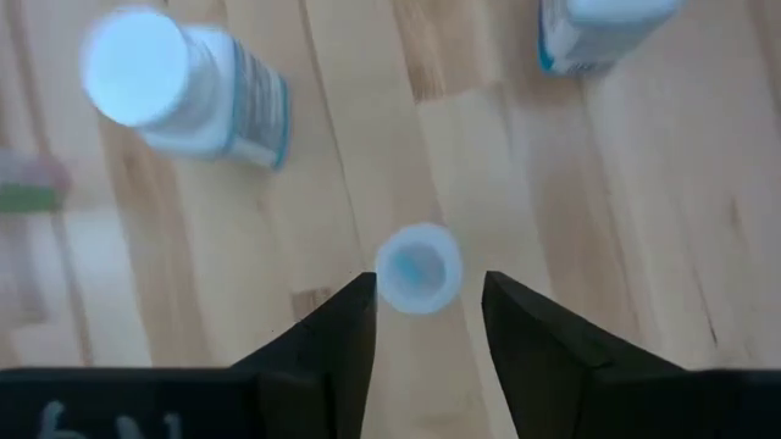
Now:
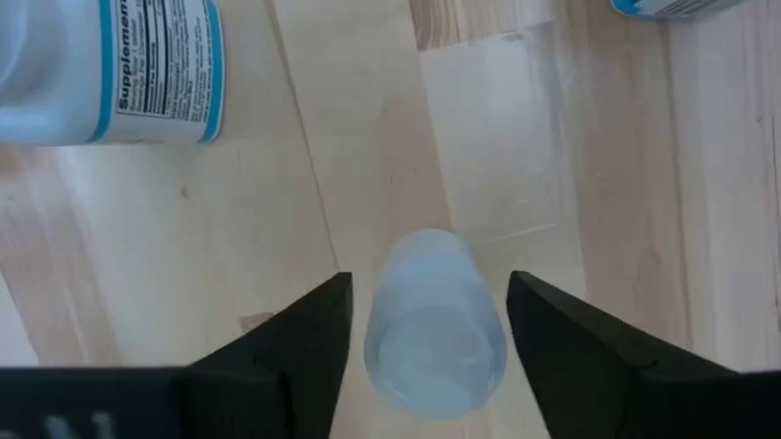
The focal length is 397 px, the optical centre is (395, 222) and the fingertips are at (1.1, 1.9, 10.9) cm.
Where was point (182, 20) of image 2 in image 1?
[269, 90]
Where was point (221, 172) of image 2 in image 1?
[283, 188]
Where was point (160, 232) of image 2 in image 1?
[240, 230]
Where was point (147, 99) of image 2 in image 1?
[251, 133]
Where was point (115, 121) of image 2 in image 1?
[236, 143]
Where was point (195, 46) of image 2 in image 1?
[275, 106]
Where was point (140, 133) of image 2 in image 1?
[246, 154]
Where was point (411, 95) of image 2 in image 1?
[412, 132]
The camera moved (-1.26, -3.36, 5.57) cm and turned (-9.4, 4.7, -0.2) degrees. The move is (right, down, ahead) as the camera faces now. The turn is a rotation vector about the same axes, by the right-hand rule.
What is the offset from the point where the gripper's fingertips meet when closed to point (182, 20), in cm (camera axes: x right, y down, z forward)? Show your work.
Match in image 1: (269, 90)
Lens distortion: small
Corrected for the turn = (269, 90) rotated by (9.4, -4.7, 0.2) degrees = (222, 6)
Shift in x = 222 - 182 = 40 px
Pixels from centre = 222 - 395 = -173 px
Depth = (focal length × move right - pixels from centre × move ahead) / shift = (397 × (-1.26) - (-173) × 5.57) / 40 = (-500.22 - (-963.61)) / 40 = 463.39 / 40 = 11.6 cm
Right of the camera = (x - centre x) × depth / focal length = (182 - 395) × 11.6 / 397 = -6.2 cm
Down from the camera = (y - centre y) × depth / focal length = (20 - 222) × 11.6 / 397 = -5.9 cm
Offset = (right, down, depth) - fingertips = (-6.2, -5.9, 11.6) - (1.1, 1.9, 10.9) = (-7.3, -7.8, 0.7) cm
Is that point where the fingertips would close? no
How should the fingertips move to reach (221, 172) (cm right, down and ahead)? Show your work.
Match in image 1: (283, 188)
Lens distortion: small
Corrected for the turn = (283, 188) rotated by (9.4, -4.7, 0.2) degrees = (243, 118)
Shift in y = 118 - 172 = -54 px
Pixels from centre = 118 - 222 = -104 px
Depth = (focal length × move down - pixels from centre × move ahead) / shift = (397 × (-3.36) - (-104) × 5.57) / (-54) = (-1333.92 - (-579.28)) / (-54) = -754.64 / (-54) = 14.0 cm
Right of the camera = (x - centre x) × depth / focal length = (221 - 395) × 14.0 / 397 = -6.1 cm
Down from the camera = (y - centre y) × depth / focal length = (172 - 222) × 14.0 / 397 = -1.8 cm
Offset = (right, down, depth) - fingertips = (-6.1, -1.8, 14.0) - (1.1, 1.9, 10.9) = (-7.2, -3.7, 3.1) cm
Is that point where the fingertips would close? no
